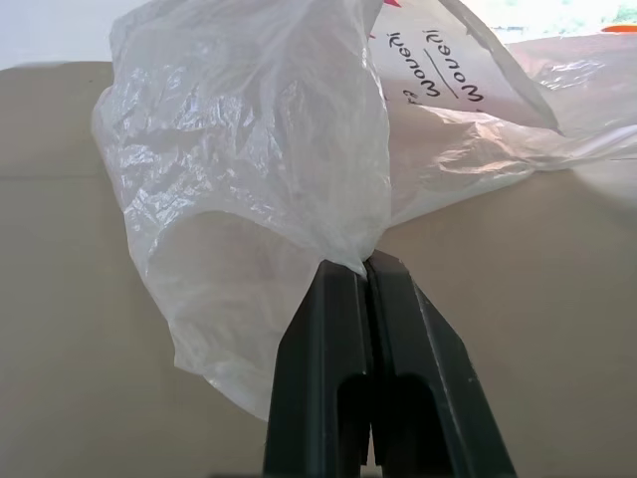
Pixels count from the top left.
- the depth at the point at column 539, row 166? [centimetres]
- approx. 22.0 centimetres
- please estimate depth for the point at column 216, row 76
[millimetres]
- approx. 109 millimetres
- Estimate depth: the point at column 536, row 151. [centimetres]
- approx. 22.2 centimetres
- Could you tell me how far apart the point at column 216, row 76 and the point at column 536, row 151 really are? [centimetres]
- approx. 19.0 centimetres
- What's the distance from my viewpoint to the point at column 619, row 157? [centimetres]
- approx. 23.3 centimetres
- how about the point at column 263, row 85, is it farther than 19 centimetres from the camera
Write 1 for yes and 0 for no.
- 0
